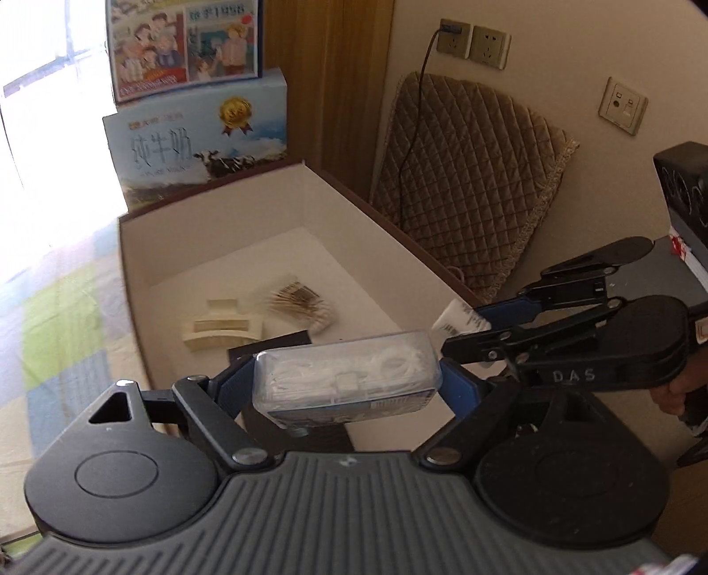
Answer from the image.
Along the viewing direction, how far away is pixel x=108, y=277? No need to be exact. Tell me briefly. Depth: 39 centimeters.
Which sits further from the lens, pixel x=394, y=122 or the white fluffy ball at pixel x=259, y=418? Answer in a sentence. I can't answer that: there isn't a white fluffy ball in the photo.
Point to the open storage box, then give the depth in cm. x=212, y=207, 37 centimeters
